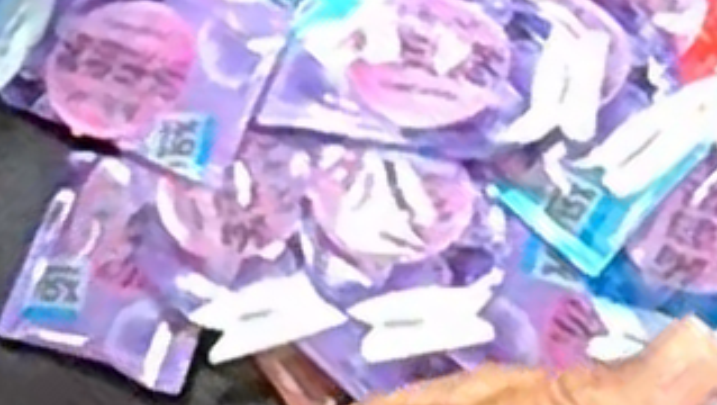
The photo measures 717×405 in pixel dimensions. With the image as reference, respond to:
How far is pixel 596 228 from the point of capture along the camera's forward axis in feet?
1.20

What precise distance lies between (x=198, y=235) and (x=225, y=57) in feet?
0.15

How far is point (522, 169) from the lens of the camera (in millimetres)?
370

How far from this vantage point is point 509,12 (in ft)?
1.26

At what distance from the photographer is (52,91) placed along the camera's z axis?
0.38 meters

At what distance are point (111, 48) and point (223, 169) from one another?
4.5 cm

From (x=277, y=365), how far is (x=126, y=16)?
9.9cm

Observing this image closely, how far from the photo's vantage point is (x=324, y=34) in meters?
0.38

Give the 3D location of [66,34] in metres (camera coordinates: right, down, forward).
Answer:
(-0.075, -0.043, 0.391)

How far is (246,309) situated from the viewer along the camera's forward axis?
35.6 centimetres

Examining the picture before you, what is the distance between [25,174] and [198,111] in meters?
0.05

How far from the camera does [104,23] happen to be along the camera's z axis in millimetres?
389

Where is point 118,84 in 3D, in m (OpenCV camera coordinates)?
(-0.060, -0.029, 0.381)

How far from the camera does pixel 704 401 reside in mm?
297

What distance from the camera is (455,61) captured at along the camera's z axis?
0.38m

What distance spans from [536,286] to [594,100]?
0.05m

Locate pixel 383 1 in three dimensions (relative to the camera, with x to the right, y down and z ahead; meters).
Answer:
(0.006, -0.050, 0.383)

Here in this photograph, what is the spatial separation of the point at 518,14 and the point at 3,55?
0.13 metres
